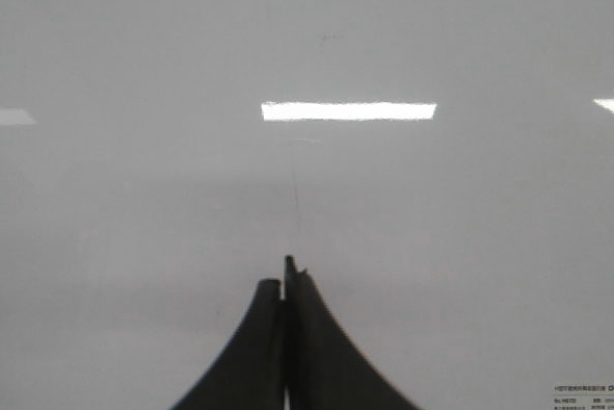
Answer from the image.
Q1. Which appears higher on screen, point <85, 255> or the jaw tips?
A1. Point <85, 255>

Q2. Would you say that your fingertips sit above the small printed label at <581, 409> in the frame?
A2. Yes

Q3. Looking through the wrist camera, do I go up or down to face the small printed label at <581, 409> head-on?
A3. Down

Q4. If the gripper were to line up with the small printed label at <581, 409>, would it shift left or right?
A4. Right

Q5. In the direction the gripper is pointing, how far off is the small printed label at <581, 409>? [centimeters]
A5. 14.6 cm

